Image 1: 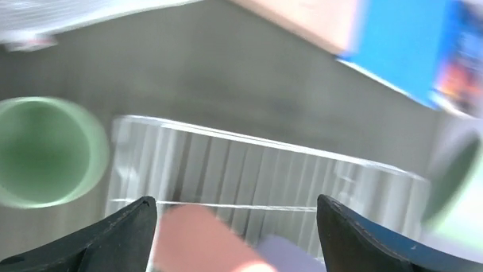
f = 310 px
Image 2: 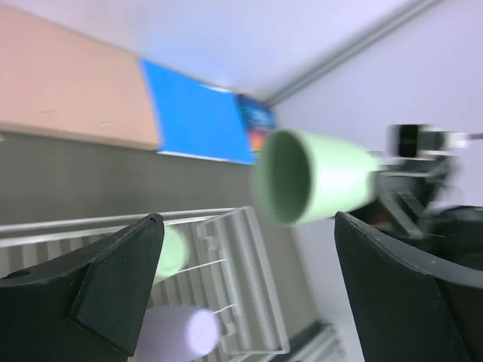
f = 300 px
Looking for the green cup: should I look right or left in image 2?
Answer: right
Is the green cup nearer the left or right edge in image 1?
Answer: left
